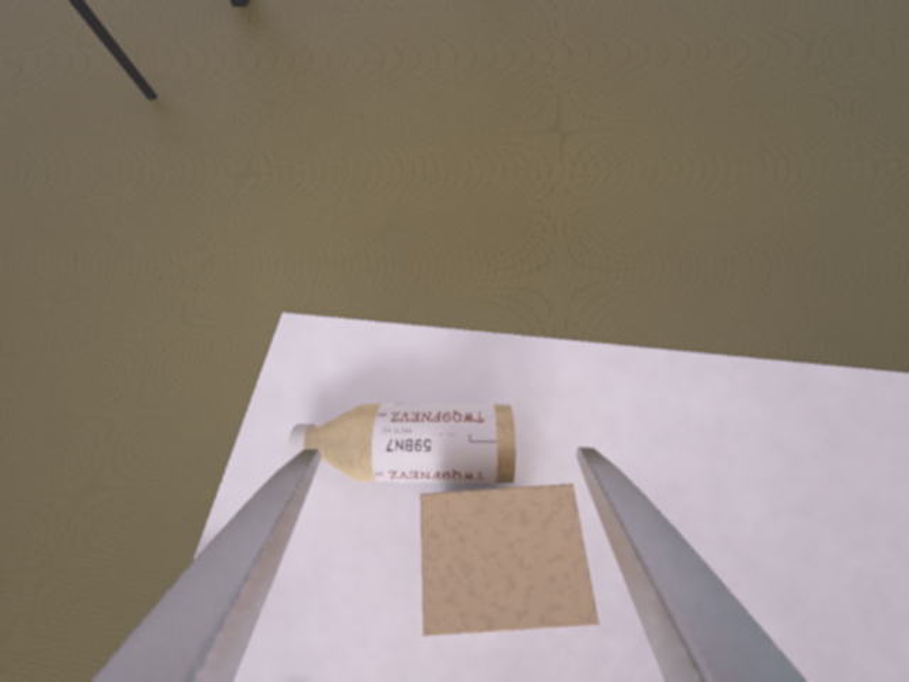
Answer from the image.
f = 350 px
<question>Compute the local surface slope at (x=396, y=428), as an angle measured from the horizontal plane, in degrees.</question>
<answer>11</answer>
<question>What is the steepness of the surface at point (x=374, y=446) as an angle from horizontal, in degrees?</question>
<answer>15</answer>
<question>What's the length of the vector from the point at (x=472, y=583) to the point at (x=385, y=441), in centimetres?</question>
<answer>14.7</answer>
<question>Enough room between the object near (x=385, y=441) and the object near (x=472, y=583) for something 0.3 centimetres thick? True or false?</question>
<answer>True</answer>
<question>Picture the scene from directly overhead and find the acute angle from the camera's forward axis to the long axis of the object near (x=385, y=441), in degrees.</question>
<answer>86</answer>
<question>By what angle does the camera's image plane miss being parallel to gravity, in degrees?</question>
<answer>66</answer>
